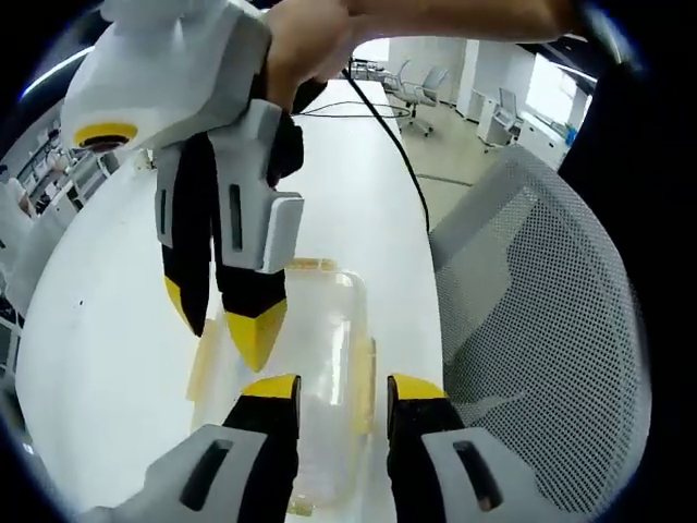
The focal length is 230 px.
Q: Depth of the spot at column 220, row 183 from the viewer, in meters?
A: 0.078
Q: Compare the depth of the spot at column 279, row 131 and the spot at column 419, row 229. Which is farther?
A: spot at column 419, row 229
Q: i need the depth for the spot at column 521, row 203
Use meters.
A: 0.181
